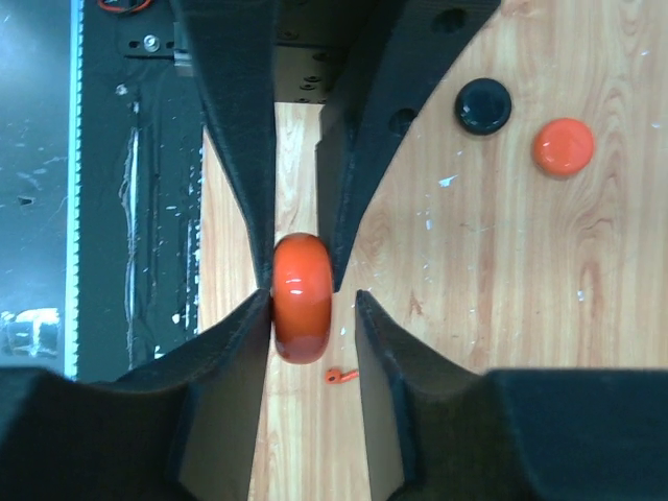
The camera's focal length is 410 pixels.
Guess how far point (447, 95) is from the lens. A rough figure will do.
14 inches.
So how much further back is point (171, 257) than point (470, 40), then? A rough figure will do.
11 inches.
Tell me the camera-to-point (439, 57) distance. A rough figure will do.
4 inches.
